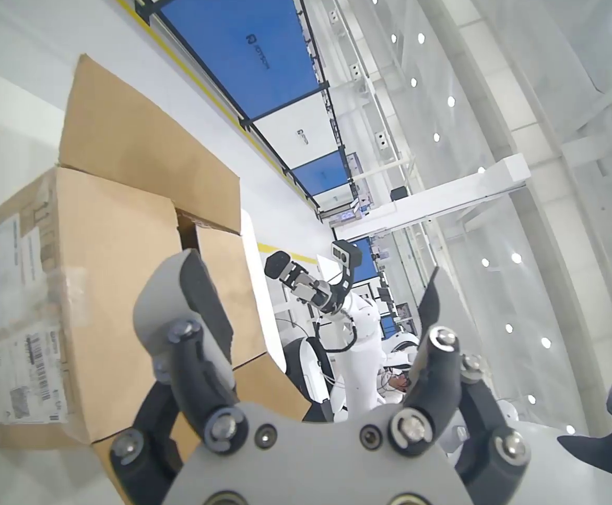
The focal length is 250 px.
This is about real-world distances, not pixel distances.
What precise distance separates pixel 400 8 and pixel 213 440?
8.194 metres

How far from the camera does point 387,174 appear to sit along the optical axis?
6.532 m

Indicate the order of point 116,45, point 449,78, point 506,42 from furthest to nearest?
point 449,78 → point 506,42 → point 116,45

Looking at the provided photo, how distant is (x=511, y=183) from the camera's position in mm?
4375

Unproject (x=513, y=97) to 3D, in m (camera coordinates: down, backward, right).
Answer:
(-2.933, -4.313, 3.887)

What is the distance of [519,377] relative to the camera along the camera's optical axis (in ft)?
17.180

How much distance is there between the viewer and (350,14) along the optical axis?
20.714ft

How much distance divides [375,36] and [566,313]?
7.826m

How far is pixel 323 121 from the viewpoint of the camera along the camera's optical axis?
132.00 inches

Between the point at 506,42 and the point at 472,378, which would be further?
the point at 506,42

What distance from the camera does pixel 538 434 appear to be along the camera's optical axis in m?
0.310

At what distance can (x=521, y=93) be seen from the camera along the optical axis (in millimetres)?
4277

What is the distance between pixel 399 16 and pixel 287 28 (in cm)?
541.1

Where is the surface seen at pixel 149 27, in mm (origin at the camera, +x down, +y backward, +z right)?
(-1681, -1829, -1176)

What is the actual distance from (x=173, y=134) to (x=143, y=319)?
1.182 feet

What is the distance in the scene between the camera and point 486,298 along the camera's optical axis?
5746 millimetres

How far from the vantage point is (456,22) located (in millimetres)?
4541

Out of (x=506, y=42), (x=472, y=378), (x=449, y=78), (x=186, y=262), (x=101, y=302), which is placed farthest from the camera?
(x=449, y=78)

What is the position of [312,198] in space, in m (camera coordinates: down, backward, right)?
(-1.202, -5.560, 0.141)

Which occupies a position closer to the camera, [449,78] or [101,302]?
[101,302]

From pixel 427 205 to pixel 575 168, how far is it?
2.601 meters

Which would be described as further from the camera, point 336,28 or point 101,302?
point 336,28

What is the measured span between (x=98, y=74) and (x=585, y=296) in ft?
21.078
